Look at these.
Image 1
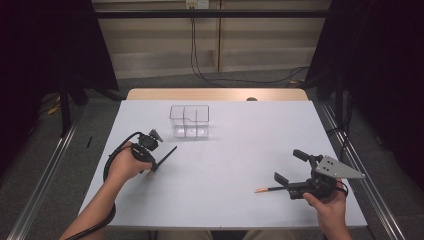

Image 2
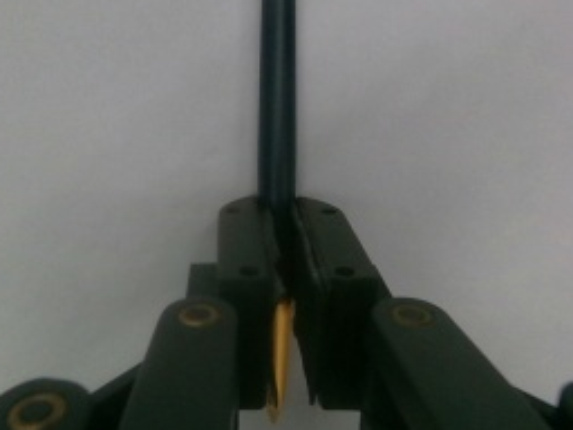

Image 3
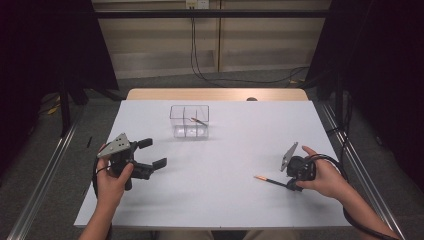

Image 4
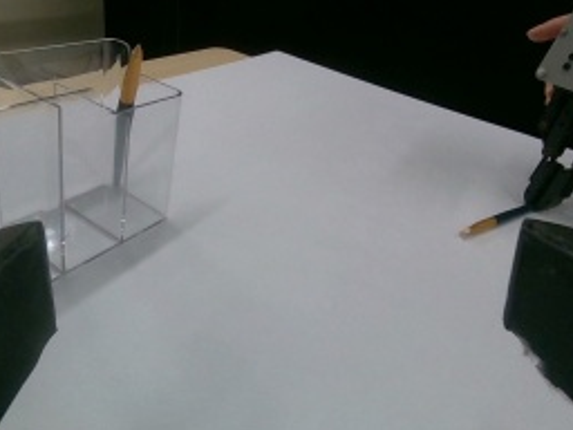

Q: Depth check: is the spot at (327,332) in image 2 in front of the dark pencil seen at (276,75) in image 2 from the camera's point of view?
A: Yep
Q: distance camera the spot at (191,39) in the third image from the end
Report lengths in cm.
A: 10.4 centimetres
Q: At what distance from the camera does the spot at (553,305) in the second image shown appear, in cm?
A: 12.7 centimetres
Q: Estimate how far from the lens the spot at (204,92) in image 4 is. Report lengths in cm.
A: 51.8 centimetres
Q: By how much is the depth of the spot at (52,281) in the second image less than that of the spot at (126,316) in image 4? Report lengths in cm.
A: 13.0 centimetres
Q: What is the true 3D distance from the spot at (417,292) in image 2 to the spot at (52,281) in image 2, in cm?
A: 8.6 centimetres
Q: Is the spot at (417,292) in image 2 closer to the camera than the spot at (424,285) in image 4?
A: Yep
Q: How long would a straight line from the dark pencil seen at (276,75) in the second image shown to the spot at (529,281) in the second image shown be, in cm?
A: 7.9 centimetres
